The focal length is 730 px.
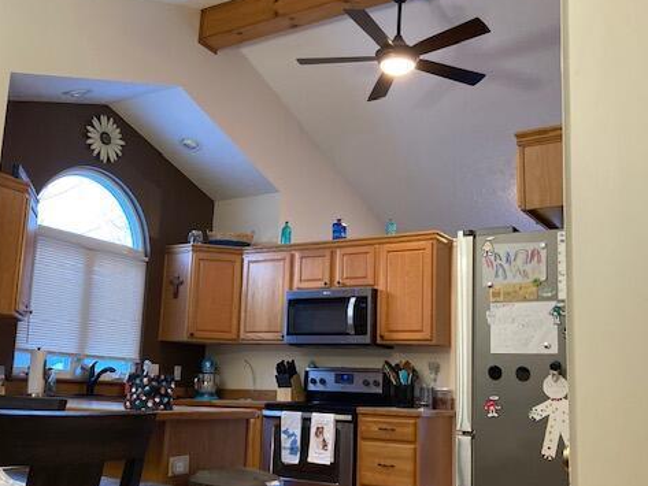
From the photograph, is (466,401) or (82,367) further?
(82,367)

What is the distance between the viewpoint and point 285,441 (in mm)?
4915

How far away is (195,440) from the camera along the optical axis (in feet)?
9.47

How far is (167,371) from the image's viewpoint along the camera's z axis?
243 inches

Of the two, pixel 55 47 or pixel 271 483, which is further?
pixel 55 47

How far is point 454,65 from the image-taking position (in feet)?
18.4

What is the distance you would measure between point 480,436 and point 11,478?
2.01 m

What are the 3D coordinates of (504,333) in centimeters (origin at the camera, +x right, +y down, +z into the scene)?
(78, 39, 316)

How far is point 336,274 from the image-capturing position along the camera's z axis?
5.56m

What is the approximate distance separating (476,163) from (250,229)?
2.06 m

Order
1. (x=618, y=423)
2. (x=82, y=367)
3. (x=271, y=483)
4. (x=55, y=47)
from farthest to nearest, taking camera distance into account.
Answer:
(x=82, y=367), (x=55, y=47), (x=271, y=483), (x=618, y=423)

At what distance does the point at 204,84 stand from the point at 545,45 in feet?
8.29

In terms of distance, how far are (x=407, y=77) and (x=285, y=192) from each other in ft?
4.85

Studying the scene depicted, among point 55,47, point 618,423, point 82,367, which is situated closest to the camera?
point 618,423

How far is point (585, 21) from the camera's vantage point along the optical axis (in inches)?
42.2

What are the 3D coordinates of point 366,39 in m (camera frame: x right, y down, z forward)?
(0.32, -1.56, 5.64)

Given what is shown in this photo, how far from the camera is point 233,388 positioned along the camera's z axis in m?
6.14

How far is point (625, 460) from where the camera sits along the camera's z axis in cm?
89

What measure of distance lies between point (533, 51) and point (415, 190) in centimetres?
198

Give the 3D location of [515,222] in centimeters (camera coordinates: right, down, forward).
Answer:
(180, -19, 692)

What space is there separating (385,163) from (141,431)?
549cm

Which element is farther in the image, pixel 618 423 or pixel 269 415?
pixel 269 415

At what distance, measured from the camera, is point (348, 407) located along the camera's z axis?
15.8ft
